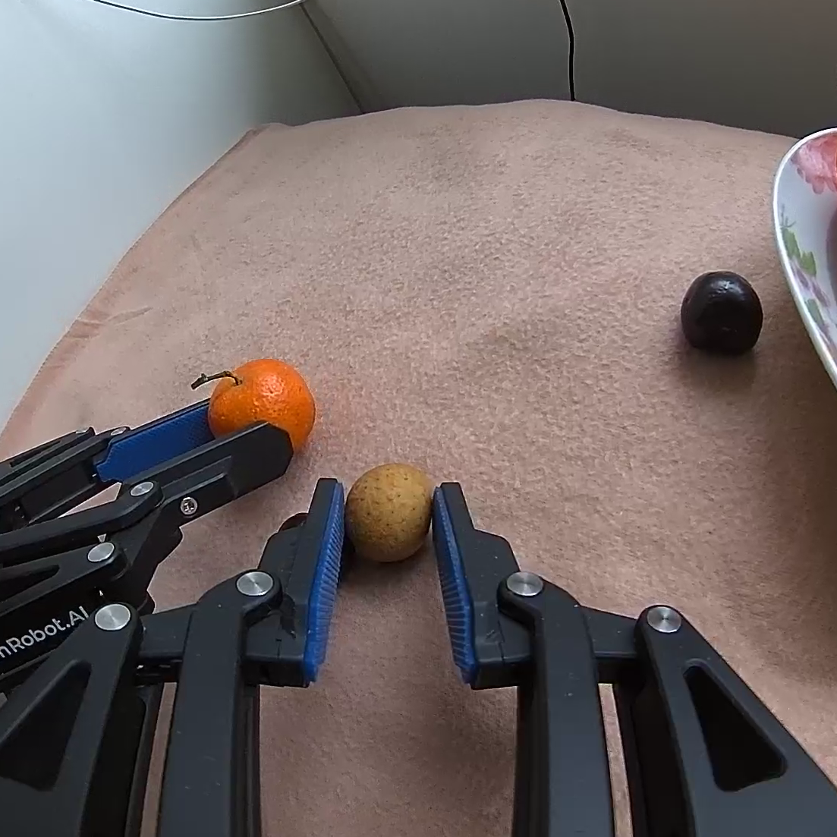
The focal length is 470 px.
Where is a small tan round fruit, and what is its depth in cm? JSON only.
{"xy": [388, 513], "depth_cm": 11.8}
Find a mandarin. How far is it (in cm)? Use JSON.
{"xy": [264, 408], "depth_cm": 14.6}
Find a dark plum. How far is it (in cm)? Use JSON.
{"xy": [722, 313], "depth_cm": 10.8}
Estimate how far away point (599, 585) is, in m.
0.103
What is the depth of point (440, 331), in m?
0.170
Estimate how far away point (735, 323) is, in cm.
10.6
